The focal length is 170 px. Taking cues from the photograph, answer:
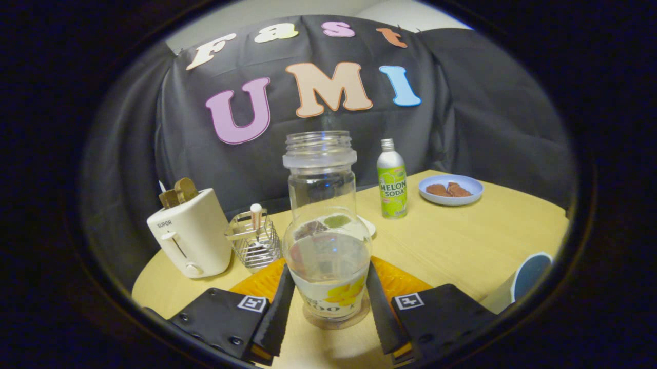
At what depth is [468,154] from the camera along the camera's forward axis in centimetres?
74.6

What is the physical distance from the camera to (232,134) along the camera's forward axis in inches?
21.25

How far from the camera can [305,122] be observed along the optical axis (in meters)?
0.601

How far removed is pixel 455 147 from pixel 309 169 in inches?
40.68

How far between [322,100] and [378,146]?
1.091 ft

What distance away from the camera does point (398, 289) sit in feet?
0.270

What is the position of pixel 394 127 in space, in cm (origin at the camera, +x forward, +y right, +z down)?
(69.3, 27.6, -33.6)

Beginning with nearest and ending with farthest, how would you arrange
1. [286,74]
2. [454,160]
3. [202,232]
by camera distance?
[202,232] → [286,74] → [454,160]

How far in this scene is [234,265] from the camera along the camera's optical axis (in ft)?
0.866

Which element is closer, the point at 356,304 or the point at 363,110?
the point at 356,304

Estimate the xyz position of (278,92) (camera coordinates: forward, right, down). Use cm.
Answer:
(53.5, -22.4, -45.3)

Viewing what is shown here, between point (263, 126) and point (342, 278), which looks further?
point (263, 126)

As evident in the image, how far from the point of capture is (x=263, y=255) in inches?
9.89

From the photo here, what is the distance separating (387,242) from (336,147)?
246 mm

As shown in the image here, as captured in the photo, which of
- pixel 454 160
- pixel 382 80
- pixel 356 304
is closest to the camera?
pixel 356 304

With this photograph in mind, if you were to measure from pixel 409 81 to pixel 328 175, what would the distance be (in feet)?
3.109

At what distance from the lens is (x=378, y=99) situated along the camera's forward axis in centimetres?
63.7

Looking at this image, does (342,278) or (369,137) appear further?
(369,137)

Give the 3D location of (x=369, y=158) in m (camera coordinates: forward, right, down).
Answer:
(0.704, 0.150, -0.165)

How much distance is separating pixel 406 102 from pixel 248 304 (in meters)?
0.929

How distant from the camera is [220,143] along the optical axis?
0.537m

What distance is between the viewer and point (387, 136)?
697 millimetres

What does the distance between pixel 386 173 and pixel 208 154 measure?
0.667 meters
